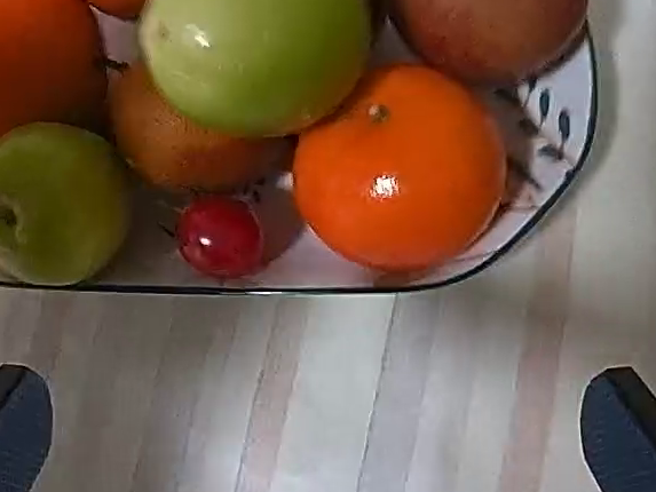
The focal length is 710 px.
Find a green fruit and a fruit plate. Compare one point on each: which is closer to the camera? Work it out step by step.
Green fruit: pixel (258, 23), depth ≈ 16.8 cm
Fruit plate: pixel (550, 117), depth ≈ 22.4 cm
Comparison: 16.8 < 22.4
Closer: green fruit
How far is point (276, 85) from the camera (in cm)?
17.5
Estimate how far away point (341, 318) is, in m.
0.235
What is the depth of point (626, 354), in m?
0.208
